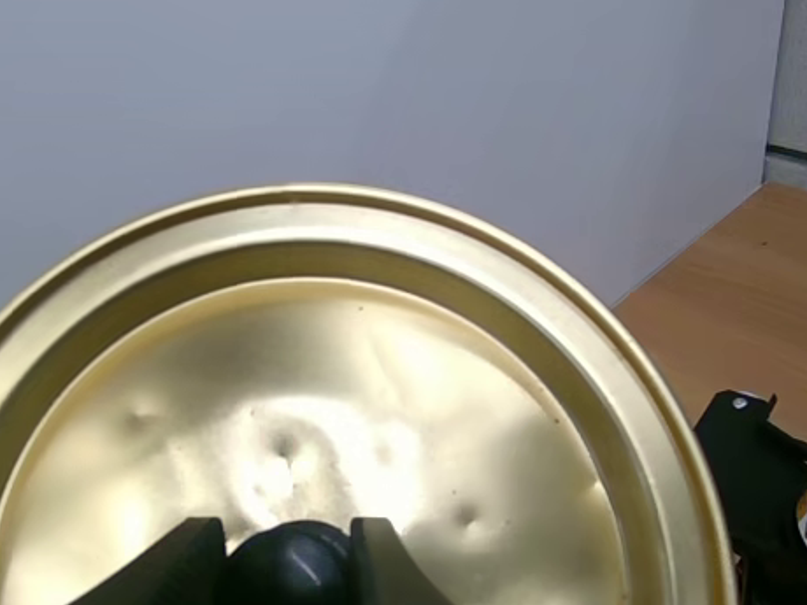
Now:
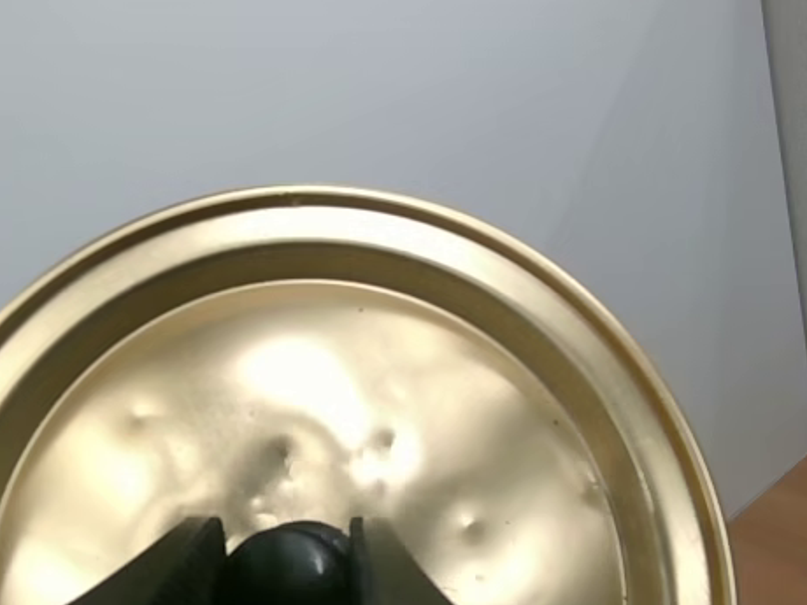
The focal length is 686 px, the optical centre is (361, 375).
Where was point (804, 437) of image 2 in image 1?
[748, 177]
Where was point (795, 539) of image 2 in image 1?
[728, 286]
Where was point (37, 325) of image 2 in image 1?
moved
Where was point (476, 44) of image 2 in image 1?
out of view
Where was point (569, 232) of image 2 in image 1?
out of view
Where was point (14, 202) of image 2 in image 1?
out of view
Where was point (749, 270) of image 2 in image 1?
out of view
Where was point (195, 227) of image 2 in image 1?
moved
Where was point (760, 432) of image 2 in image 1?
[707, 165]
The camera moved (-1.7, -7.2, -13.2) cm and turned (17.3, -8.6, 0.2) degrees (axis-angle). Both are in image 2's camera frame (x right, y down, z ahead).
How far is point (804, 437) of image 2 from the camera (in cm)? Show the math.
Match in image 1: (748, 177)
Lens distortion: small
Corrected for the turn = (748, 177) rotated by (-17.3, 8.6, -0.2) degrees = (876, 379)
Disparity in x = 876 − 804 = 72 px
Pixels from centre = 876 − 361 = 515 px
Depth = (focal length × move right − pixels from centre × move ahead) / disparity = (686 × (-1.7) − 515 × (-13.2)) / 72 = (-1166.2 − (-6798)) / 72 = 5631.8 / 72 = 78.2 cm
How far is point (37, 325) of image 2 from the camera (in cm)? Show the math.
Match in image 1: it moved, so can't triangulate
Estimated depth ≈ 14.4 cm
